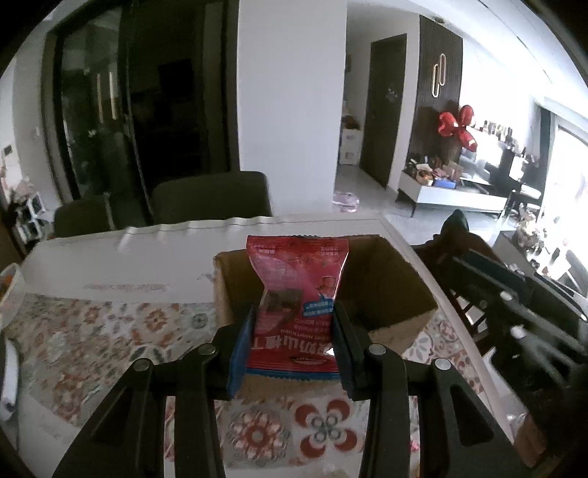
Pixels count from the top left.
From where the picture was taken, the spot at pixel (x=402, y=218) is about 208 centimetres away.
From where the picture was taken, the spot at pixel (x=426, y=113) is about 175 centimetres away.
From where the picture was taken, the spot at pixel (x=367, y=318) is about 36 centimetres away.
